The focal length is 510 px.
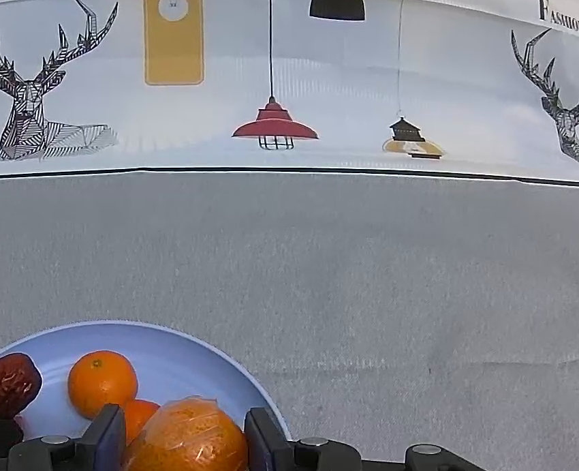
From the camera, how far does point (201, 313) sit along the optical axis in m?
0.308

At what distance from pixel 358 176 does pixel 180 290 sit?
0.197m

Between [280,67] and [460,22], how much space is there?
203 millimetres

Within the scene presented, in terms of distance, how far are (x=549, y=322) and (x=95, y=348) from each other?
30.7 centimetres

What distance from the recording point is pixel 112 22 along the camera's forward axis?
0.462 meters

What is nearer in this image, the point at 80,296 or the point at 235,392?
the point at 235,392

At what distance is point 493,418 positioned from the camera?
10.57 inches

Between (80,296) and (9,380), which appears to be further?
(80,296)

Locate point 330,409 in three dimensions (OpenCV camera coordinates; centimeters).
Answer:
(2.5, 9.3, 26.6)

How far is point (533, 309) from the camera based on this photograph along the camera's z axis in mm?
341

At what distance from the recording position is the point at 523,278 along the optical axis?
1.195ft

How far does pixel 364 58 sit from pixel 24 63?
35.1cm

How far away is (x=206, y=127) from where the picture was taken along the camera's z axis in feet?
1.556

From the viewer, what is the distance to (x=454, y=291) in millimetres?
346

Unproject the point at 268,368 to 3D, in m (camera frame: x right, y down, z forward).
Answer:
(-0.011, 0.075, 0.283)

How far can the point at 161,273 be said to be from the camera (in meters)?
0.330

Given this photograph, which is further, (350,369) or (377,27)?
(377,27)

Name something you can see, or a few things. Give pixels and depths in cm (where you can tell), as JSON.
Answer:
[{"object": "white printed band", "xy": [259, 67]}, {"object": "wrinkled red date", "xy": [1, 384], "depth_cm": 14.7}, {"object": "light blue plate", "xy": [189, 344], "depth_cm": 26.5}]
